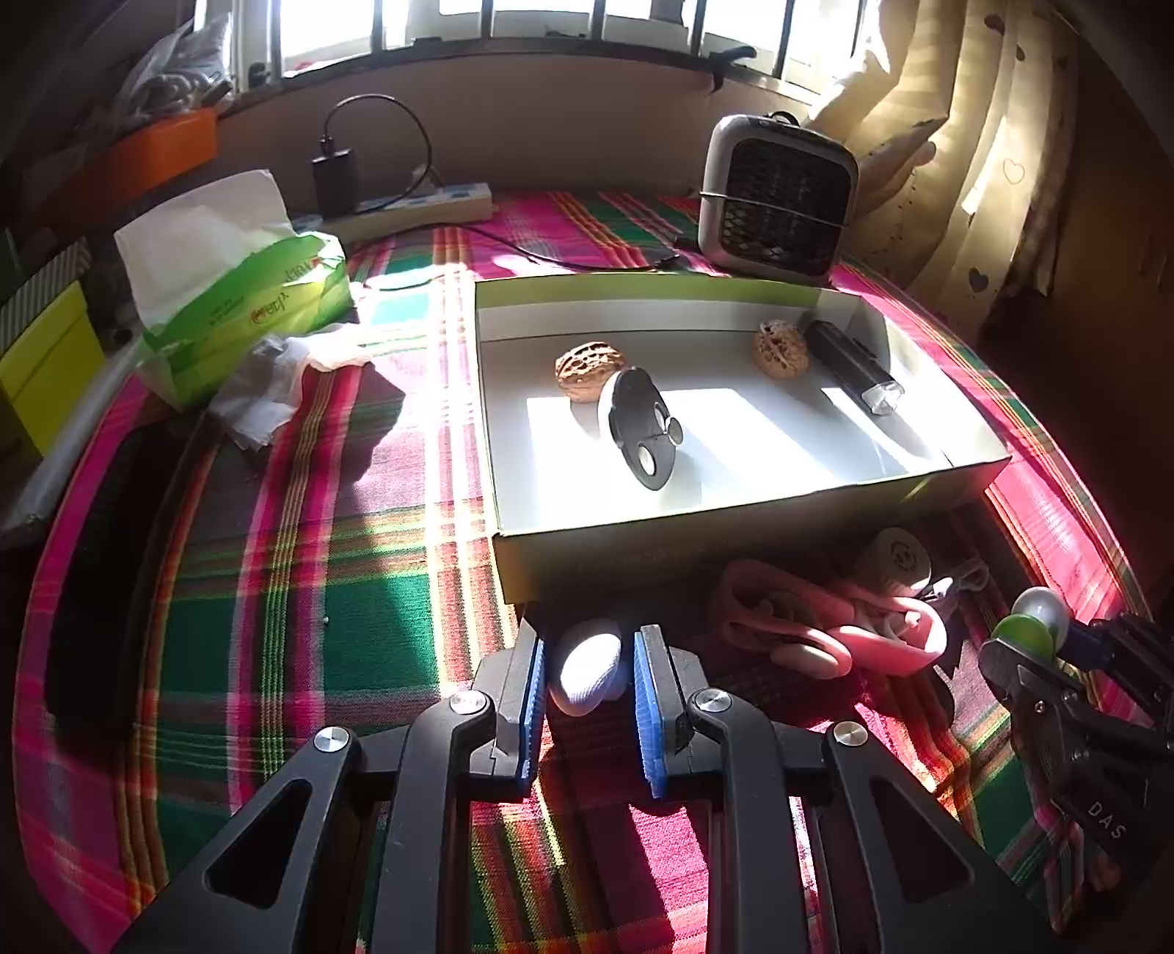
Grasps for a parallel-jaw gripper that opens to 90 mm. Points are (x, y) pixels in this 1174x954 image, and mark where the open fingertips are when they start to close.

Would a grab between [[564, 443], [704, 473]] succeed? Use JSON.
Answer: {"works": true}

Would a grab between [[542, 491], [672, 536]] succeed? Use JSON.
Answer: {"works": false, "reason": "slips"}

